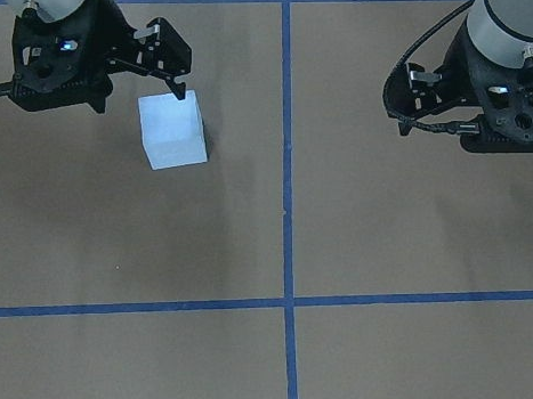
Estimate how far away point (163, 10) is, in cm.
98.0
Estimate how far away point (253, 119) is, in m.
0.927
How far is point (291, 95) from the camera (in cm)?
94.2
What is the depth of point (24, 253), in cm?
84.3
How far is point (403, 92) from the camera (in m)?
0.722
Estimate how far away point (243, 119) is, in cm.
92.5
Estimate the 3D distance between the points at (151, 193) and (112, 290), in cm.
11.7
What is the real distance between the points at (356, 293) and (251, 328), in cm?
11.7
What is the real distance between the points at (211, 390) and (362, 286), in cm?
18.9
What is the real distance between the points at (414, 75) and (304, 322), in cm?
28.6
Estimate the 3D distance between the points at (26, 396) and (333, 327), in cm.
31.3
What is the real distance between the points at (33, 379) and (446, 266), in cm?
44.1
